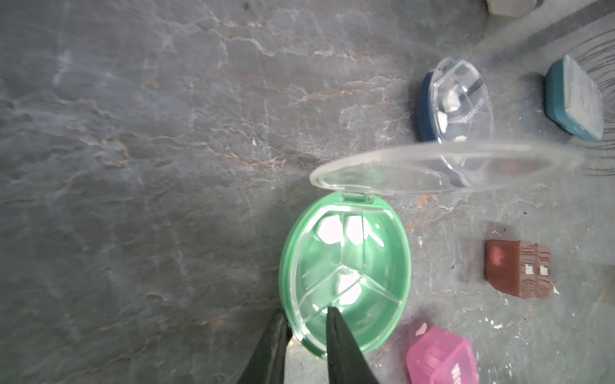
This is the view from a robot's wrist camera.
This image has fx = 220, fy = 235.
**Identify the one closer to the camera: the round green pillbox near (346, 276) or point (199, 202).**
Point (199, 202).

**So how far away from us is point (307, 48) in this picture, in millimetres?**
116 millimetres.

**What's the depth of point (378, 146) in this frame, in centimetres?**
13.5 centimetres.

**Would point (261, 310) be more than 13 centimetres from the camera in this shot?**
No.

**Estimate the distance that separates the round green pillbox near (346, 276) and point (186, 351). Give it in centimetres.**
7.6 centimetres.

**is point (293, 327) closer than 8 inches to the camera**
Yes.

